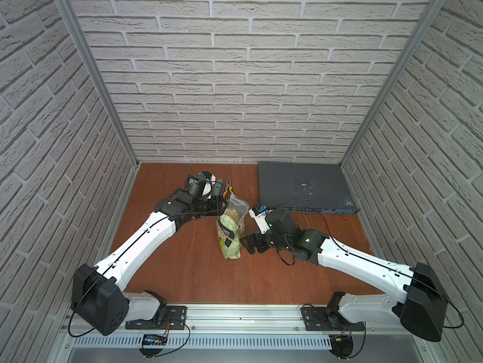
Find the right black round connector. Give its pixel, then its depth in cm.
(342, 347), 72.1 cm
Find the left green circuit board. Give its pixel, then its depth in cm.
(147, 339), 73.8 cm
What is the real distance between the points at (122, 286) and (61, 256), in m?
0.46
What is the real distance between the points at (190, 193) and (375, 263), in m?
0.46
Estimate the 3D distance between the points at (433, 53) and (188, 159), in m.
1.10
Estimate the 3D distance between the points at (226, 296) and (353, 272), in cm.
47.9
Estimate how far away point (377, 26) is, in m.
0.77
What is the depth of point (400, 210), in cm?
85.8
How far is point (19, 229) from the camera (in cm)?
57.4
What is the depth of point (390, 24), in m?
0.76
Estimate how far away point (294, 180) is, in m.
1.10
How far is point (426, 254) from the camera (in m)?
0.74
